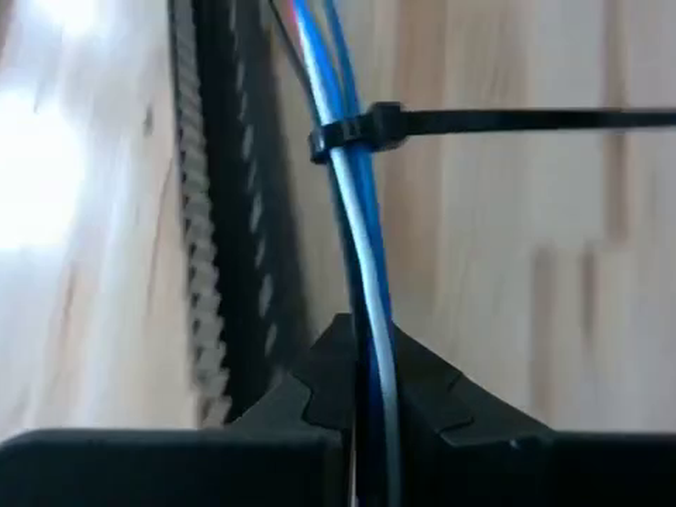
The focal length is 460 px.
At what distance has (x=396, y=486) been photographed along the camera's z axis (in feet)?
0.239

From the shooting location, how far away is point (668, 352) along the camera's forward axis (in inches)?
8.09

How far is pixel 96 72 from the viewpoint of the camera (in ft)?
1.135

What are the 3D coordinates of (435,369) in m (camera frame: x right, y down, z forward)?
(0.016, 0.019, 0.076)

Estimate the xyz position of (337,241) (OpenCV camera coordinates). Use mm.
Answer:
(-1, -7, 258)

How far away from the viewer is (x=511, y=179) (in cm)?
24.1

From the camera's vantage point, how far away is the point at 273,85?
0.296 meters

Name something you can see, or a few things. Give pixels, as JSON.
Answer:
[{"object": "black zip tie", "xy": [351, 134]}]

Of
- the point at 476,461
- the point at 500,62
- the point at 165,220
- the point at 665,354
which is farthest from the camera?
the point at 165,220

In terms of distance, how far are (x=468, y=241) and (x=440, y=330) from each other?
0.048 meters

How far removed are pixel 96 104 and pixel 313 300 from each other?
236 mm

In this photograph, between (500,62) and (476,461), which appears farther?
(500,62)

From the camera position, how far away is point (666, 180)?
0.222 metres

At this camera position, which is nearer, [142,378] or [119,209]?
[142,378]

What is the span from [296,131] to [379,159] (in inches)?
2.27

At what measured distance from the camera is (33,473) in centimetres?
3.5

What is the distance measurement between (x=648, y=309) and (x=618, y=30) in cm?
14.6

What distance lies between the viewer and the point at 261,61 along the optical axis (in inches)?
11.92
